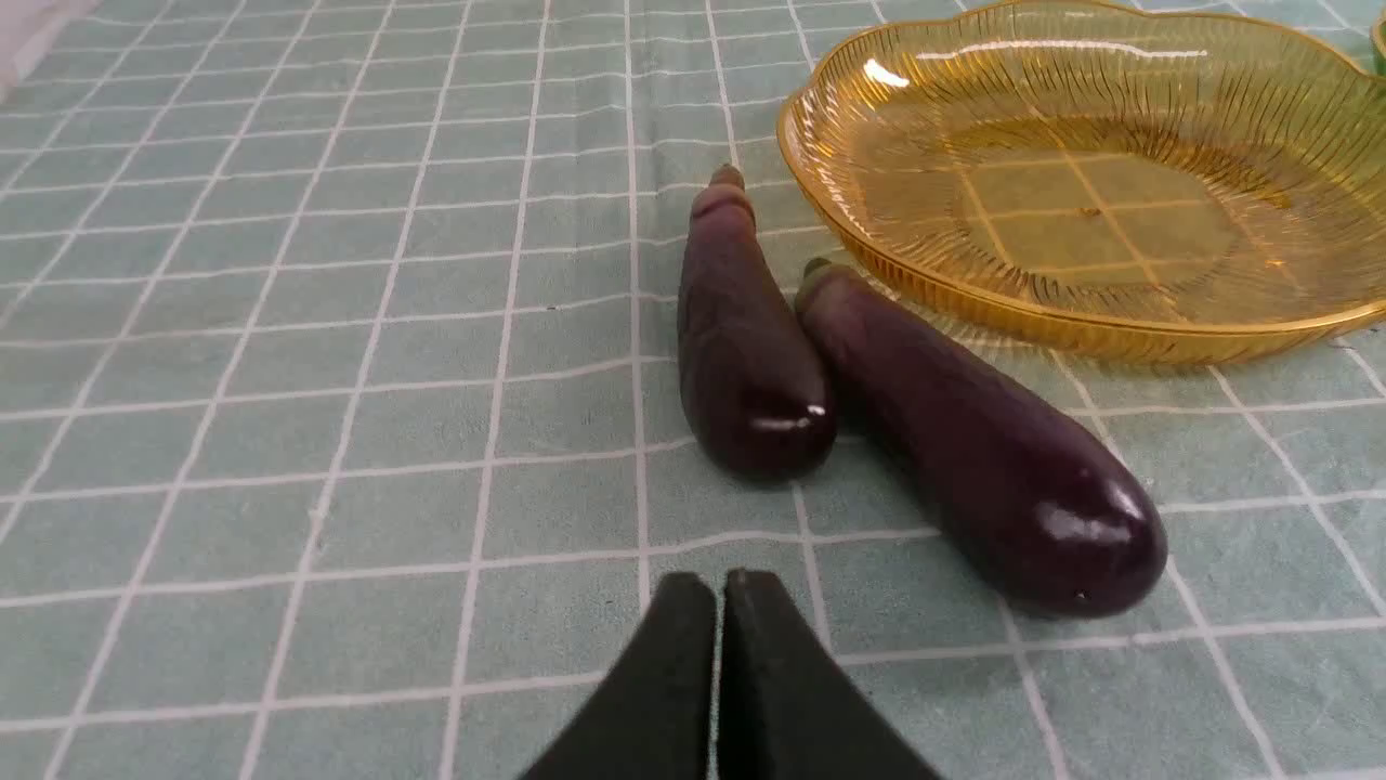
Q: What vertical direction in the picture is the darker eggplant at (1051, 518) from the amber plate at (1089, 169), up or down?
A. down
B. up
A: A.
Q: For the amber plate at (1089, 169) to reach the darker eggplant, which depth direction relative to the camera is needed: farther or closer?
A. closer
B. farther
A: A.
Q: In this gripper camera view, is the darker eggplant narrow enough to fit between fingers that open to 0.02 m?
A. No
B. Yes
A: A.
